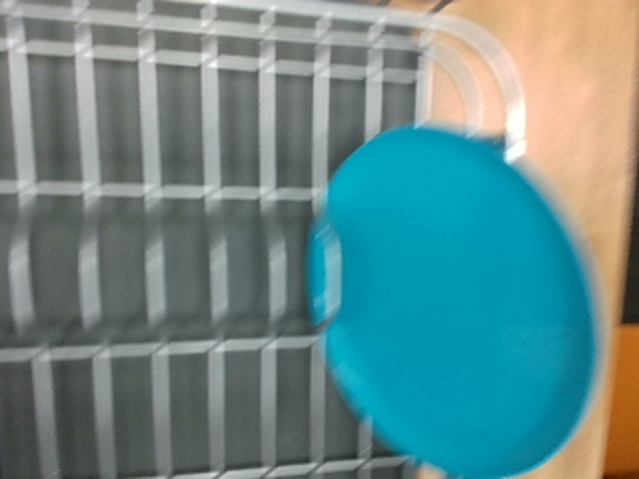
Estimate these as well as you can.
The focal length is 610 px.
What's the camera's distance to point <72, 124>, in inches?
13.1 in
What's the range from the camera to point <72, 158>, in inches?
13.2 in
Between point <62, 130> and point <468, 136>, what's closest to the camera?
point <468, 136>
Compute the depth of point <178, 362> in camera coordinates. In inches, please.
14.3 in
